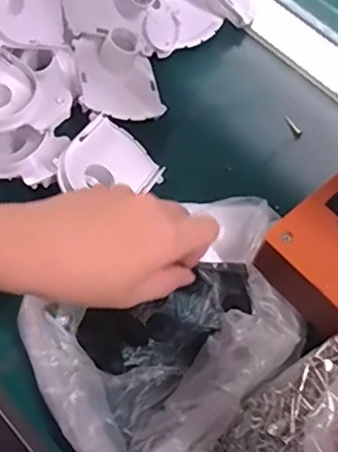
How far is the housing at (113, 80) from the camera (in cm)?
43.3
